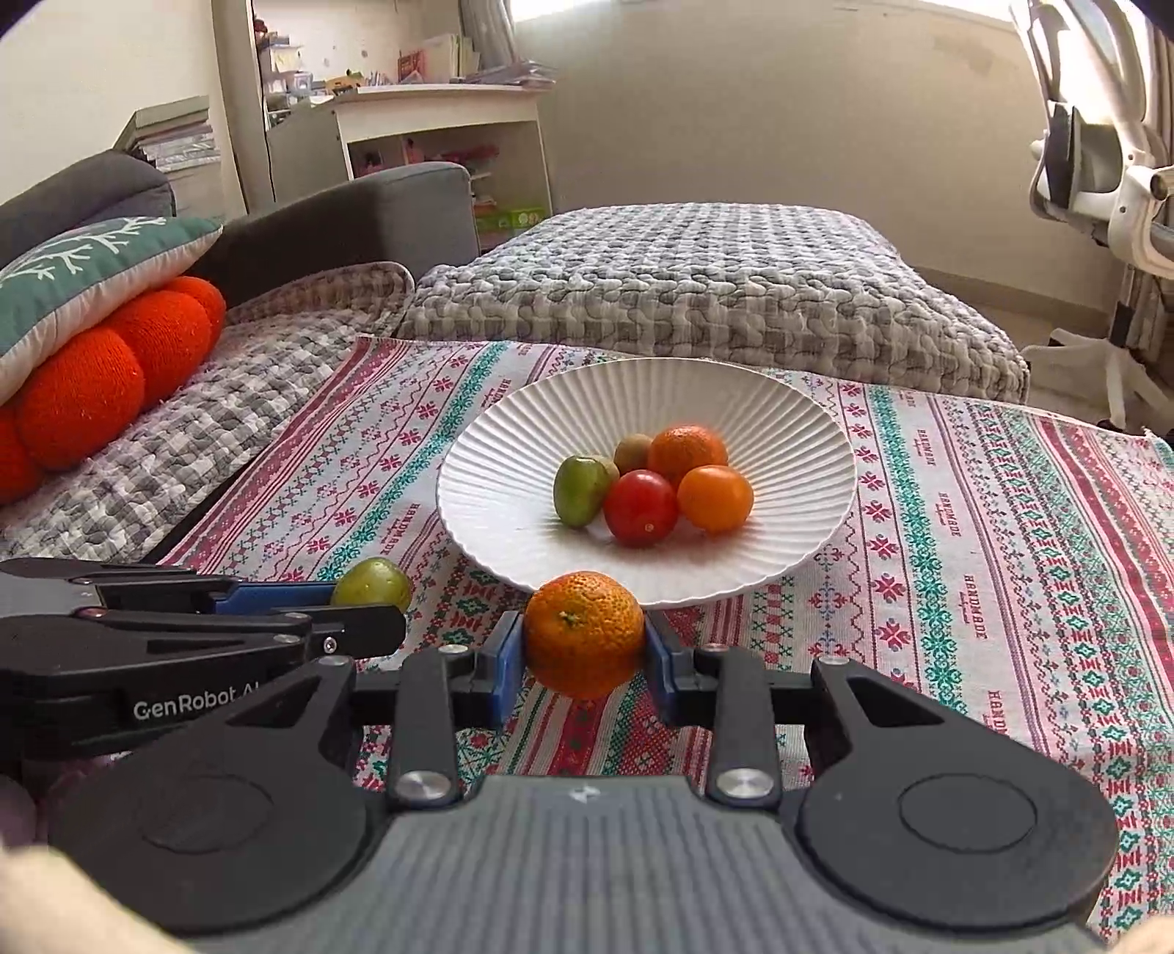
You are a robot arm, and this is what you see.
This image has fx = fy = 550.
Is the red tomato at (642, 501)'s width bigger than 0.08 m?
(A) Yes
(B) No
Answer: B
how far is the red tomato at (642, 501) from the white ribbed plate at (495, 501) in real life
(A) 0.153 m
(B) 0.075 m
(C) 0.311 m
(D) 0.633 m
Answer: B
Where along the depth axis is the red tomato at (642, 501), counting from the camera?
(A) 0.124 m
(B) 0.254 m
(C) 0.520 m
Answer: B
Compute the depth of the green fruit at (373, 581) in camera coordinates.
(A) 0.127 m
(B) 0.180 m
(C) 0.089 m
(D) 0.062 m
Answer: B
